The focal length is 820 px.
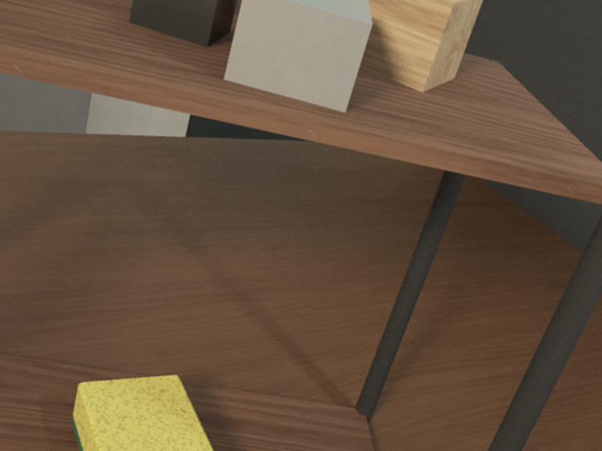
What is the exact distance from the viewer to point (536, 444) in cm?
68.0

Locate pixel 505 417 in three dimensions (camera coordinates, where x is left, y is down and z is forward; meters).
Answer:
(-0.101, 0.095, 0.404)

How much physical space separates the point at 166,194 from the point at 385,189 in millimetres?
321

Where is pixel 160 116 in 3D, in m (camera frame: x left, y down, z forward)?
(0.322, -0.249, 1.871)

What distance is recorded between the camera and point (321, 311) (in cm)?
77.5

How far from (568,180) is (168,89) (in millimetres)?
169

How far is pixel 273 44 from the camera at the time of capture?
1.081ft

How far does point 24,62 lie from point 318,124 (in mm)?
113

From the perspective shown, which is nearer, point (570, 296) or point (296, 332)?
point (570, 296)

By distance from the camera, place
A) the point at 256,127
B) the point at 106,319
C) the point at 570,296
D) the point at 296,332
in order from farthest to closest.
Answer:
1. the point at 296,332
2. the point at 106,319
3. the point at 570,296
4. the point at 256,127

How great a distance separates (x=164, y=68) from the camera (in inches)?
12.94

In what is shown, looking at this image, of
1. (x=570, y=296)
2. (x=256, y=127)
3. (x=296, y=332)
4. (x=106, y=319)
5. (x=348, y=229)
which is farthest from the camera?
(x=348, y=229)

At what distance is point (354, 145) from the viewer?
12.87 inches

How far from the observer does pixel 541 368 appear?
1.258 feet

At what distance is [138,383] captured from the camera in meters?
0.55

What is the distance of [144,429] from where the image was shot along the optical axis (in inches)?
20.05

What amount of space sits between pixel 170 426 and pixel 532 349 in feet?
1.42

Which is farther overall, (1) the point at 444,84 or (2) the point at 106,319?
(2) the point at 106,319

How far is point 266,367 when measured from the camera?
2.214ft

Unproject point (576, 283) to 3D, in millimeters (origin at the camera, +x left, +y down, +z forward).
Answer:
(-123, 26, 365)

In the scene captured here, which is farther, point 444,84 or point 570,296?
point 444,84

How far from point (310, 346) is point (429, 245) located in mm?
195

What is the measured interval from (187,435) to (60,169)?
1.524 feet
